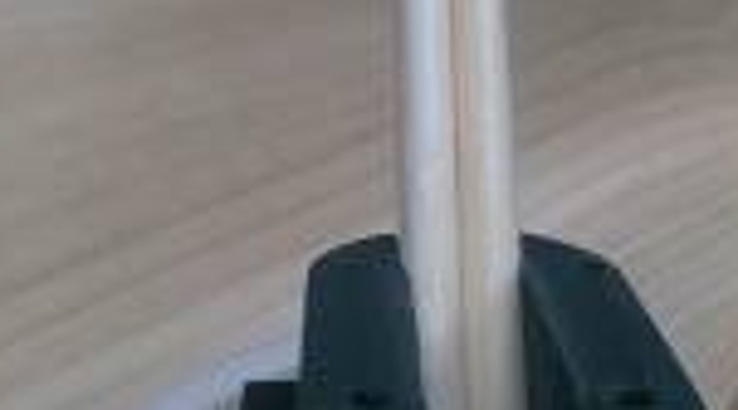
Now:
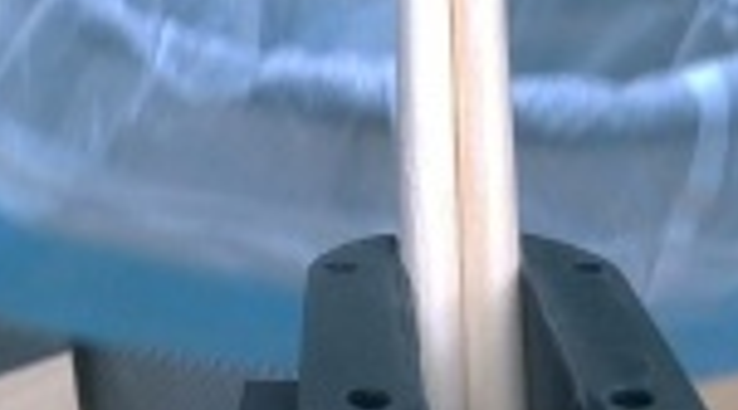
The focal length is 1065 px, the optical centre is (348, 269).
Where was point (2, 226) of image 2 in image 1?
out of view
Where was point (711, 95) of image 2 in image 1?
out of view
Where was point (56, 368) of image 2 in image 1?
out of view
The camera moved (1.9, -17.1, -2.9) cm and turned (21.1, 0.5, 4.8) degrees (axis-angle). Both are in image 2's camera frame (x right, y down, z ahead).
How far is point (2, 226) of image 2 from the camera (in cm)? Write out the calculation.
In image 1: out of view, so can't triangulate
Estimated depth ≈ 22.5 cm
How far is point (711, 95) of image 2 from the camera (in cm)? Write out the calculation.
In image 1: out of view, so can't triangulate
Estimated depth ≈ 22.2 cm
